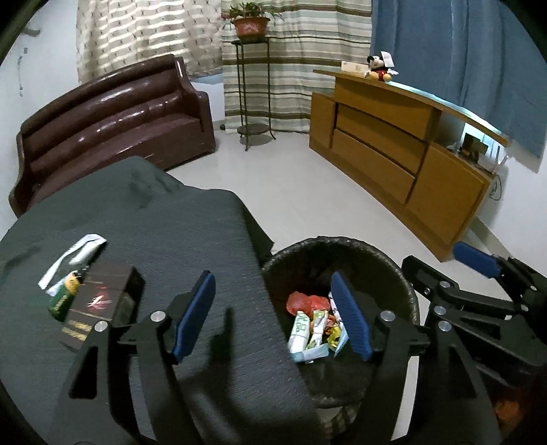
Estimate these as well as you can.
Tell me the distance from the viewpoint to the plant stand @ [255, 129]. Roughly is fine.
It's roughly 168 cm from the lens.
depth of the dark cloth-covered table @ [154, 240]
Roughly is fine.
Approximately 18 cm.
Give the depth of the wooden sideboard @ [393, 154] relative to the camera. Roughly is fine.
89 cm or so.
